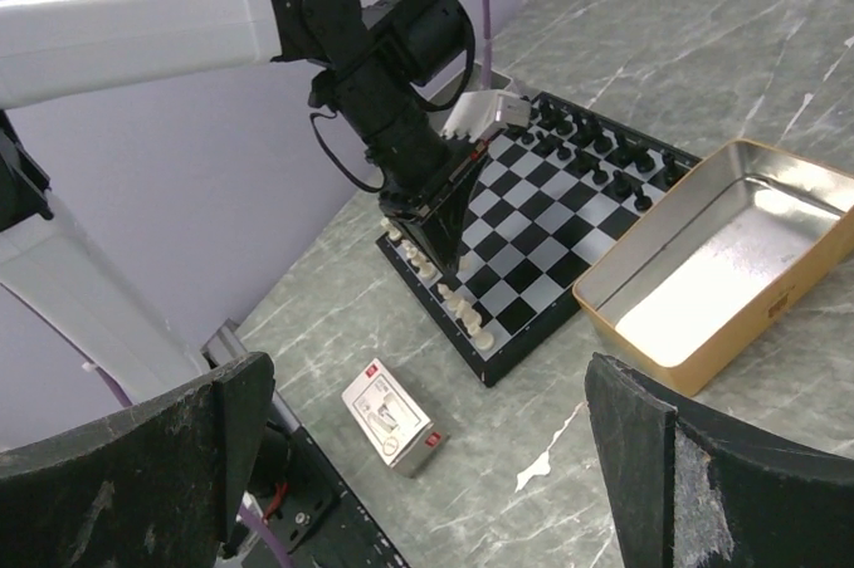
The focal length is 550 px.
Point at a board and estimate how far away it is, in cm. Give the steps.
Location: (547, 216)
Edges: (431, 317), (637, 130)
Span in pixels = sqrt((637 - 431)^2 + (317 - 130)^2) = 278 px
True span: about 28.3 cm
Distance = focal length * true span / span in pixels = 550 * 28.3 / 278 = 56.0 cm
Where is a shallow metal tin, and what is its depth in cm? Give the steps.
Location: (759, 220)
Edges: (671, 190), (784, 310)
Span in pixels = sqrt((784 - 671)^2 + (310 - 190)^2) = 165 px
True span: about 13.0 cm
Distance = focal length * true span / span in pixels = 550 * 13.0 / 165 = 43.3 cm
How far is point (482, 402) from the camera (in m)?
0.490
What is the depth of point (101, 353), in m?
0.401
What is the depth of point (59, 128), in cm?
59.8
